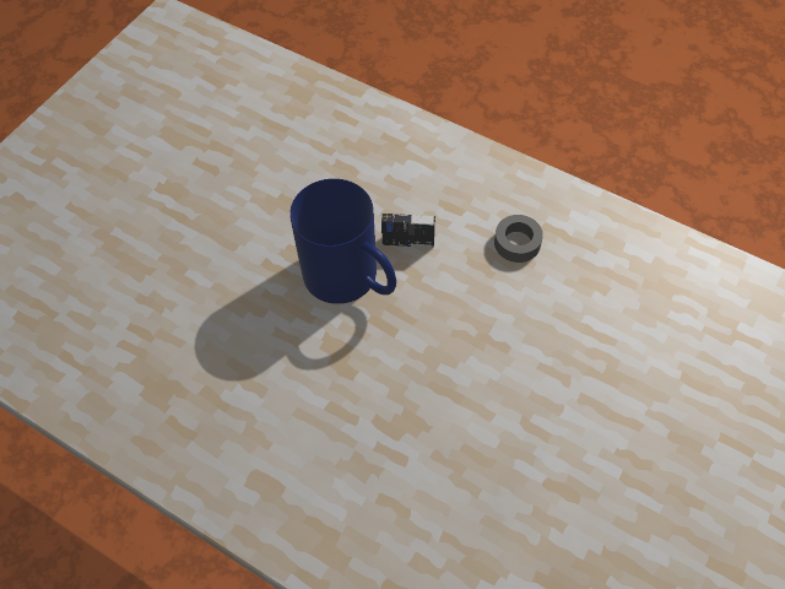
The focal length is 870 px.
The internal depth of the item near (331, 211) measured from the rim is 113mm.
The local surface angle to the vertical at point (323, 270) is 0°.
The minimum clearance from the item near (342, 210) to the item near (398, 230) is 18mm.
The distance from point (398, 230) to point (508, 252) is 127mm.
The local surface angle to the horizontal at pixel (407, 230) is 89°.
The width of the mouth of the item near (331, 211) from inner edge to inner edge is 84mm.
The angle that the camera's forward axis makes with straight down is 31°.
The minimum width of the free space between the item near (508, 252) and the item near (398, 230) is 69mm.
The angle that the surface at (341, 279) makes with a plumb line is 0°.
